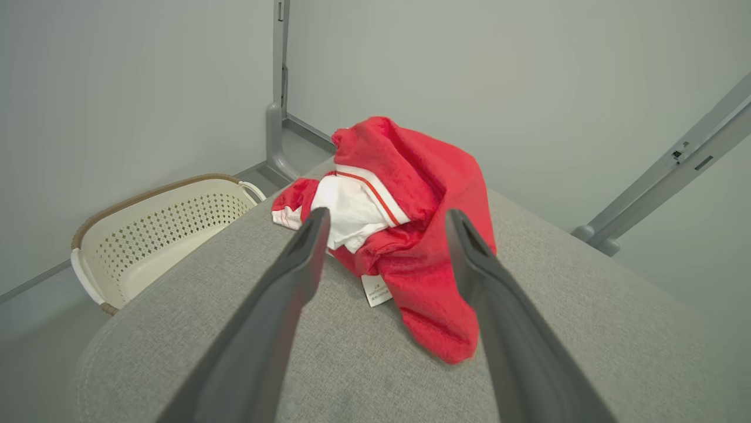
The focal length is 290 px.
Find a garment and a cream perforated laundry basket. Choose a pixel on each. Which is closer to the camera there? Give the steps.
Garment: pixel (422, 235), depth ≈ 22.4 cm
Cream perforated laundry basket: pixel (158, 235), depth ≈ 58.2 cm
Compare the depths: 22.4 < 58.2
Closer: garment
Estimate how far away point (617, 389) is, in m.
0.262
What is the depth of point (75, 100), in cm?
37.4
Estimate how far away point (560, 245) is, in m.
0.401
